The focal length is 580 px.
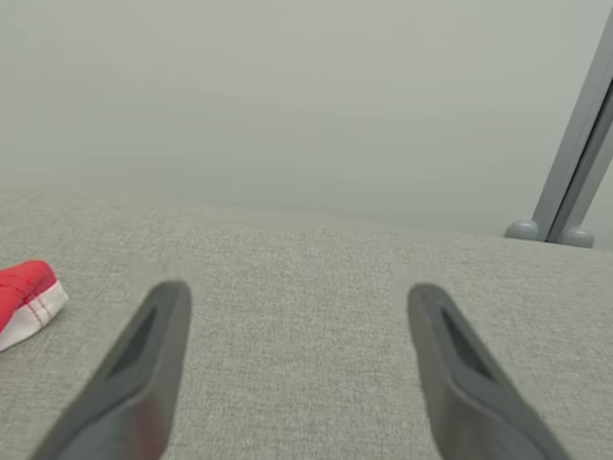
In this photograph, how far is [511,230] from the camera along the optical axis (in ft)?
2.33

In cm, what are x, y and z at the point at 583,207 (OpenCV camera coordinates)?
(33.9, -2.7, 69.5)

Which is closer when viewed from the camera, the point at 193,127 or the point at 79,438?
the point at 79,438

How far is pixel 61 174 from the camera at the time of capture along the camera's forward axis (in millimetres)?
707

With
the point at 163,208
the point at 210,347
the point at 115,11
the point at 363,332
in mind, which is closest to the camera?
the point at 210,347

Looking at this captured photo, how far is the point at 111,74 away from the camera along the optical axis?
64.3cm

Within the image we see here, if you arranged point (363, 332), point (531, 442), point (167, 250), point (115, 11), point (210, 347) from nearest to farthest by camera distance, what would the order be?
point (531, 442) < point (210, 347) < point (363, 332) < point (167, 250) < point (115, 11)

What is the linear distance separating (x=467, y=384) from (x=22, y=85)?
0.70 meters

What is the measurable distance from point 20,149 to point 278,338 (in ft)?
1.82

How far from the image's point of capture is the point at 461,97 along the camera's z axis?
634mm

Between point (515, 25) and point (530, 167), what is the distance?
0.539 ft

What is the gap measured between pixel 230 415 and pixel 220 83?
479mm

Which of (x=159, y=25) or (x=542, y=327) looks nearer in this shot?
(x=542, y=327)

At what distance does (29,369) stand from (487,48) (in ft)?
1.77

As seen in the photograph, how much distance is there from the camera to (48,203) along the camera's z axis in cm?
39.7

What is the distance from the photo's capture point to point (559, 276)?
14.40 inches

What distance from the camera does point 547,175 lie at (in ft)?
2.22

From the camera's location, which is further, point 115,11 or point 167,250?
point 115,11

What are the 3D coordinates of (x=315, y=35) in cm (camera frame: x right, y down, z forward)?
(1.0, -20.2, 61.0)

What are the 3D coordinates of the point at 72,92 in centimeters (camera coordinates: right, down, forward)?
(-26.5, -15.5, 65.6)

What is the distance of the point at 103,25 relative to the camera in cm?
61.7

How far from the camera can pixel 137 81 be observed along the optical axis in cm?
64.6

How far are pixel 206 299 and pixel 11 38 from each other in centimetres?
49.1
